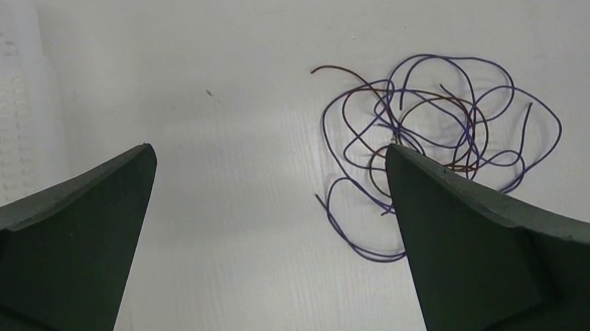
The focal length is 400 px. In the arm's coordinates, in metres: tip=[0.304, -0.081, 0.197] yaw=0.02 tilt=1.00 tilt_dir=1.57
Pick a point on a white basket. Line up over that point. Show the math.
White basket: pixel (5, 134)
Spot straight below the gripper: (251, 159)
Error right in the picture ~ -0.206 m
Error up in the picture ~ 0.021 m
Picture right, in the arm's axes = (cos(yaw), sin(yaw)) = (cos(0.02), sin(0.02)) = (1.000, 0.020)
Picture up, in the arm's axes = (-sin(yaw), cos(yaw)) = (-0.020, 1.000)
Move = error right * picture right + error up * picture up = -0.206 * (1.000, 0.020) + 0.021 * (-0.020, 1.000) = (-0.206, 0.017) m
New position = tip + move = (0.304, -0.081) + (-0.206, 0.017) = (0.098, -0.064) m
Length of the move = sqrt((-0.206)**2 + 0.017**2) = 0.207 m
Lined up to begin with (within 0.02 m)? 0.207 >= 0.02, so no
